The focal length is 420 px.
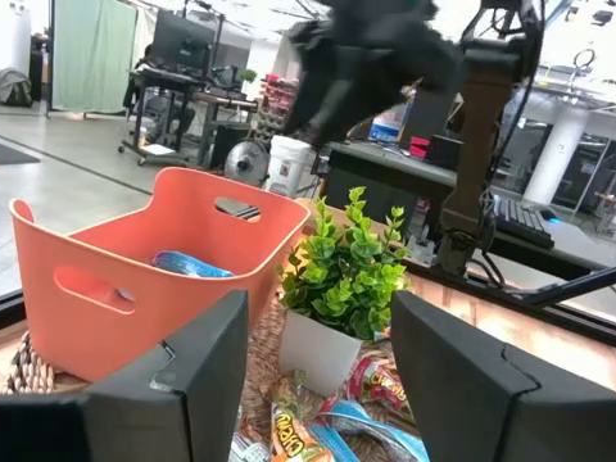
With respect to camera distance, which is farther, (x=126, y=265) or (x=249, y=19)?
(x=249, y=19)

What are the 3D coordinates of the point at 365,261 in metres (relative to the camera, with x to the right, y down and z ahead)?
(0.042, 0.022, 0.311)

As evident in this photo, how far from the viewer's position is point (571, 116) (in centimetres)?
395.5

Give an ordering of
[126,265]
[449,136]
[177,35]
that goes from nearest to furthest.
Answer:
[126,265] → [449,136] → [177,35]

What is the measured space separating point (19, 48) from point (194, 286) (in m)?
4.663

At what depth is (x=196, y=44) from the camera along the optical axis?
342.3 centimetres

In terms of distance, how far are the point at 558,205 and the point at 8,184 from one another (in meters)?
4.532

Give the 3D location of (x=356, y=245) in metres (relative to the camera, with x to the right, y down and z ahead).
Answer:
(0.035, 0.011, 0.308)

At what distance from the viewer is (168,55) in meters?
3.338

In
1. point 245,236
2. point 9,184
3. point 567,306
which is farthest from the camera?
point 9,184

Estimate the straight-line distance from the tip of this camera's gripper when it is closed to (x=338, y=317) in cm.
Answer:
22.3

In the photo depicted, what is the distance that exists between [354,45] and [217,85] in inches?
150.96

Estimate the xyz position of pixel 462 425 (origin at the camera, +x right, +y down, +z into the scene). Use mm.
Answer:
(26, 33, 72)

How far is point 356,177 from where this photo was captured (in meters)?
1.117

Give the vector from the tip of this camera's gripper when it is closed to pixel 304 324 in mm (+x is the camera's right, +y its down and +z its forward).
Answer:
(-6, 53, 217)

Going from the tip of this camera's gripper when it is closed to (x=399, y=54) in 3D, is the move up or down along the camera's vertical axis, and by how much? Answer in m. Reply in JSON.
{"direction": "up", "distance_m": 0.147}

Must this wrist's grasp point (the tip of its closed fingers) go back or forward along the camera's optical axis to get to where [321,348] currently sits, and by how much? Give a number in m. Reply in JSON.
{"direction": "forward", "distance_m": 0.217}

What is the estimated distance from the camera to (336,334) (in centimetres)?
31.9

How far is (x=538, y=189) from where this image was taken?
13.668 ft

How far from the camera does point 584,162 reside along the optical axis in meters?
4.027

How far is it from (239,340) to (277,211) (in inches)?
15.71

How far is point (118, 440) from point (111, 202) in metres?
2.515

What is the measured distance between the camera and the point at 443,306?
629 mm

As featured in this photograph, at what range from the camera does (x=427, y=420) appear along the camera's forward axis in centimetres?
8.4

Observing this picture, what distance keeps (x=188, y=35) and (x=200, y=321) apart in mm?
3787

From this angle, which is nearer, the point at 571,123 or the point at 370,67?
the point at 370,67

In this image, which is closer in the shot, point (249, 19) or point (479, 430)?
point (479, 430)
